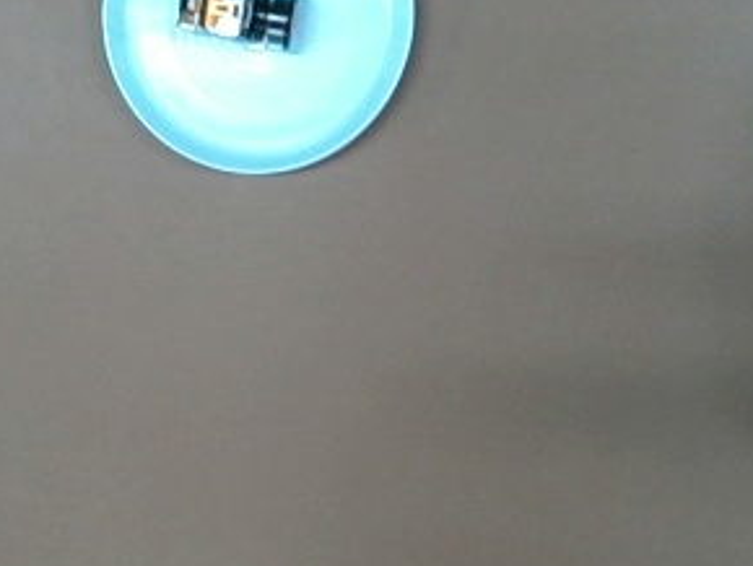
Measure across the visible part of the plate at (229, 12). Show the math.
True size ~ 18.5 cm
Edges: (102, 12), (414, 12)
Size in the image = 414 - 102 = 312 px
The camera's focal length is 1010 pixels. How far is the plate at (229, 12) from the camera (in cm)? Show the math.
Distance = focal length * true size / size in the image = 1010 * 18.5 / 312 = 59.9 cm
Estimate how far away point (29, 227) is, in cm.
64.9
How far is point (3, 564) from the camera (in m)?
0.687
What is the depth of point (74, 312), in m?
0.654
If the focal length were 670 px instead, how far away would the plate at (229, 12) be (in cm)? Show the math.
Distance = focal length * true size / size in the image = 670 * 18.5 / 312 = 39.7 cm
